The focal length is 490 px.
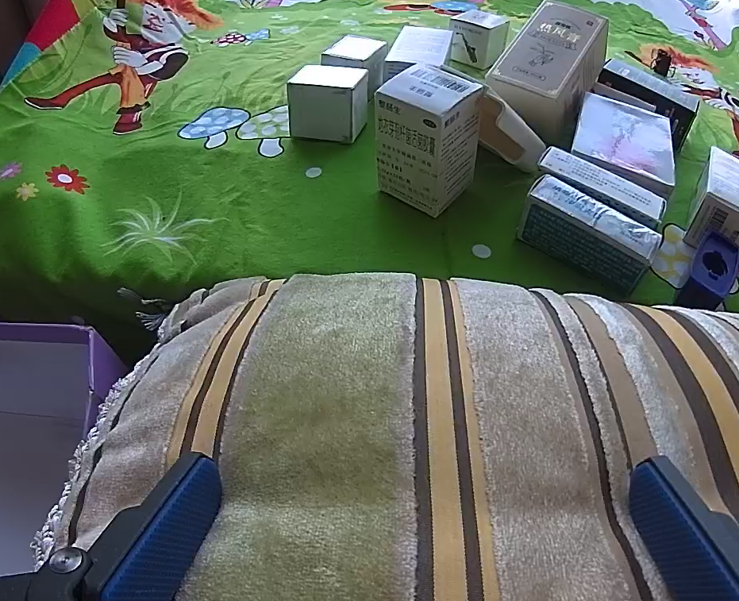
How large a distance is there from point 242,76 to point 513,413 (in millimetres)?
372

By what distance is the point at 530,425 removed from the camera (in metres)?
0.115

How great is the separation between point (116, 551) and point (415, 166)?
219 mm

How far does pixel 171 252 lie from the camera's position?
0.838ft

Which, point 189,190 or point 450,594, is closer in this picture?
point 450,594

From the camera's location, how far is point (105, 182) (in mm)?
297

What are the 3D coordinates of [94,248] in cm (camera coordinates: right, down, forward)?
(-16.3, -3.1, 25.6)

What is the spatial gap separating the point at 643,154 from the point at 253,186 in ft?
0.776

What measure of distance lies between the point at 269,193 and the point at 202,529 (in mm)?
215

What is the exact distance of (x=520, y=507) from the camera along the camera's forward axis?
9.9 centimetres

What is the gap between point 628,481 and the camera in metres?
0.102

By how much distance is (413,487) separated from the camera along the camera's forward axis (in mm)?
104

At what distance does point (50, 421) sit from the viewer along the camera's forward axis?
278 millimetres

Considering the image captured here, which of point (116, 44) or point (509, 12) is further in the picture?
point (509, 12)

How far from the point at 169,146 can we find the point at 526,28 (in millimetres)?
260

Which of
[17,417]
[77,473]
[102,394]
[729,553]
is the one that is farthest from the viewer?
[17,417]

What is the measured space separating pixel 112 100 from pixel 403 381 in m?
0.384

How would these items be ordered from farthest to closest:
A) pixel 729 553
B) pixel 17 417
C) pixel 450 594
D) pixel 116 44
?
pixel 116 44 > pixel 17 417 > pixel 450 594 > pixel 729 553

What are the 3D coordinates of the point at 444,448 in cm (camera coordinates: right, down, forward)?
(1.7, 3.5, 11.2)

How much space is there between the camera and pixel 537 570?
86 mm

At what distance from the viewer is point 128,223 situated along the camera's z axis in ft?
0.880

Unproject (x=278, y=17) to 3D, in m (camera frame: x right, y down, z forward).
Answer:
(-0.111, -0.319, 0.484)

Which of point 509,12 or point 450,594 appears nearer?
point 450,594
